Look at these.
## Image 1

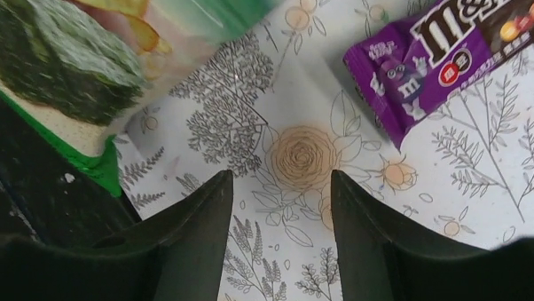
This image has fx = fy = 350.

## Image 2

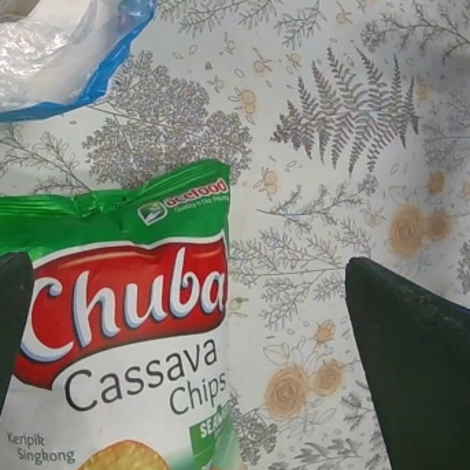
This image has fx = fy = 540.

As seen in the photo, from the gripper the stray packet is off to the left.
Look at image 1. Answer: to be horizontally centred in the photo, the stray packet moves left.
